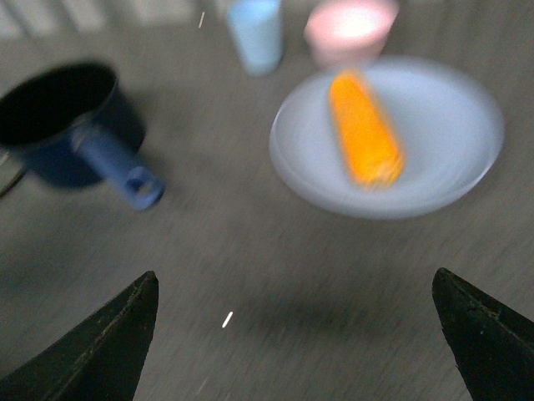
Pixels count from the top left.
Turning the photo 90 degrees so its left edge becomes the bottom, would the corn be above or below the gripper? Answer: Above
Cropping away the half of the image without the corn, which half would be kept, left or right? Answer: Right
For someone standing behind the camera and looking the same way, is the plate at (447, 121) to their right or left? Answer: Right
